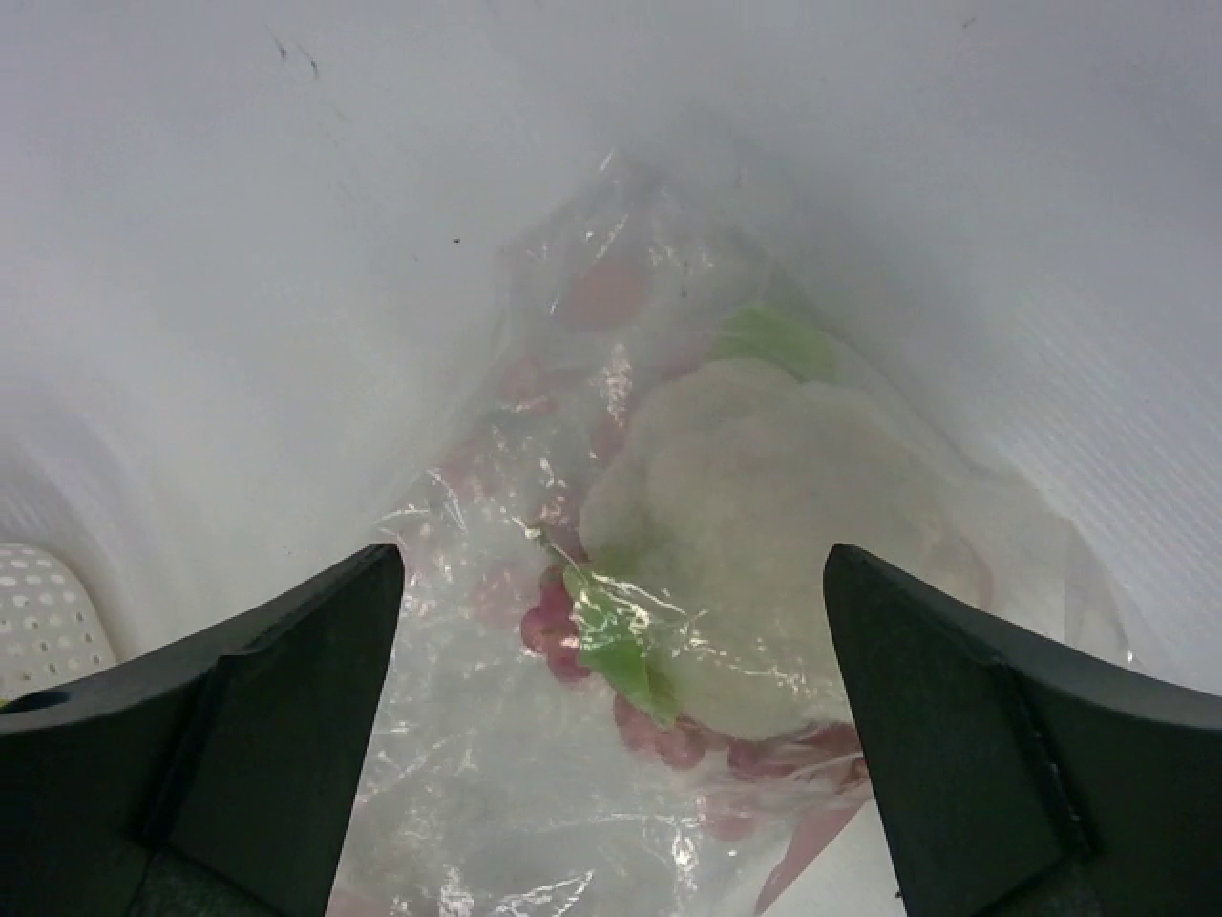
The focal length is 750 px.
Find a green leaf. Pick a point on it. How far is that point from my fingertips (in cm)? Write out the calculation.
Where the fingertips would meet: pixel (609, 564), depth ≈ 14.9 cm
Green leaf: pixel (760, 333), depth ≈ 26.8 cm
Forward = object depth − fingertip depth = 26.8 − 14.9 = 11.9 cm
Right of the fingertips ≈ 5.3 cm
Down from the fingertips ≈ -6.7 cm
Straight-line distance = √(forward² + right² + down²) = √(11.9² + 5.3² + (-6.7)²) = 14.6 cm
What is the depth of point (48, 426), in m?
0.378
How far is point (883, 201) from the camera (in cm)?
25.2
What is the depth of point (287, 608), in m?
0.109
